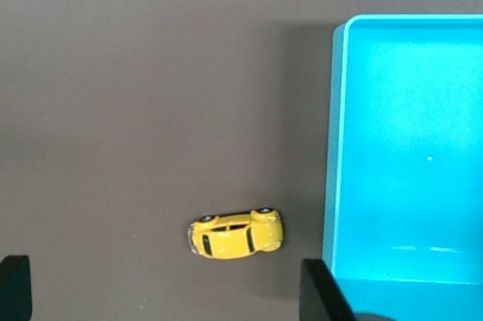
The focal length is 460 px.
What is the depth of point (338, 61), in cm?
45.0
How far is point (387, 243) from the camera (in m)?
0.536
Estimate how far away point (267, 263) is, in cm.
55.7
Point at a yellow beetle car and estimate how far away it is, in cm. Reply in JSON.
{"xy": [238, 235], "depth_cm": 51.8}
